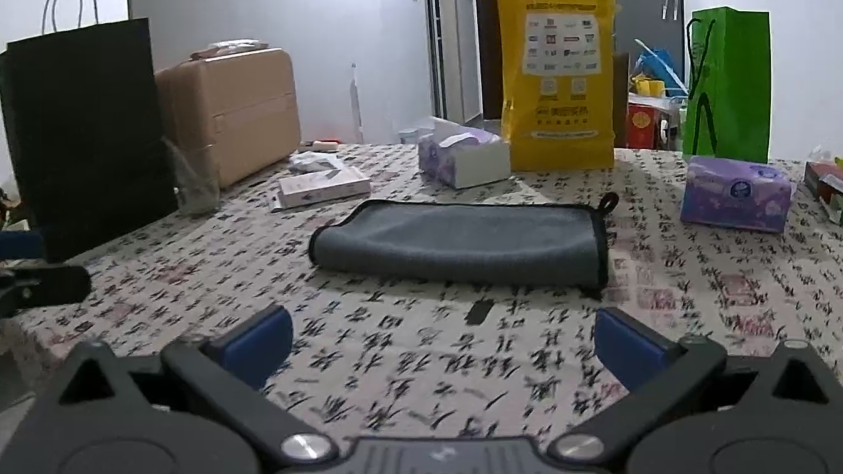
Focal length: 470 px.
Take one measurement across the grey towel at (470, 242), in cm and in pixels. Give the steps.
Actual span ≈ 28.8 cm
Edges: (310, 242), (606, 242)
Span in the image = 606 − 310 = 296 px
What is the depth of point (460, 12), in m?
4.468
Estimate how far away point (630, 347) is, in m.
0.105
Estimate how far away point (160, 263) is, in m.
0.497
